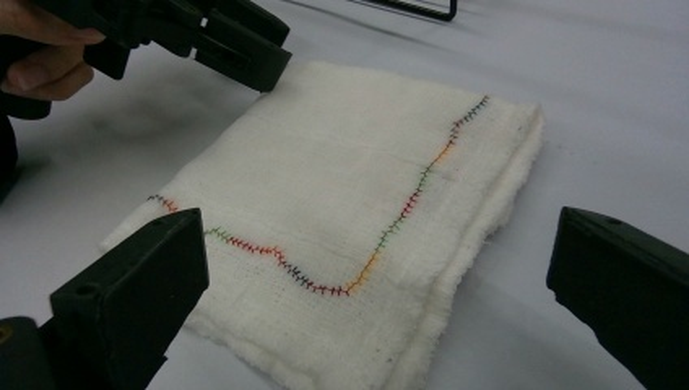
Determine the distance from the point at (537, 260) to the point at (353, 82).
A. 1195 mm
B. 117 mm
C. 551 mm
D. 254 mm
B
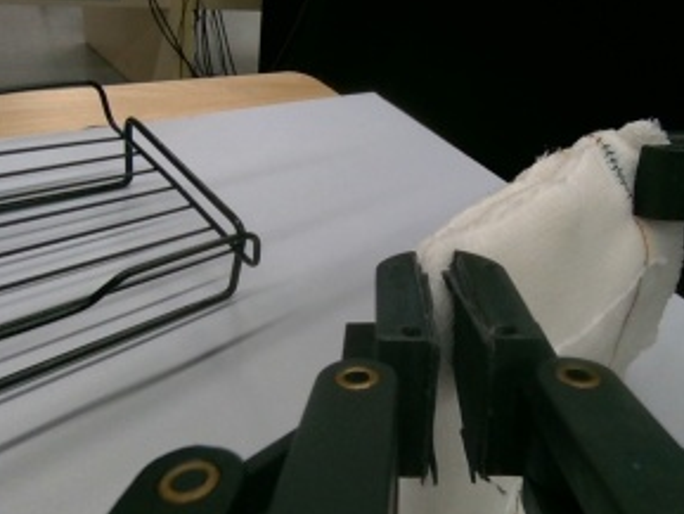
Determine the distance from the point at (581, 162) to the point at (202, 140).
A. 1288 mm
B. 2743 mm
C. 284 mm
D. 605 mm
C
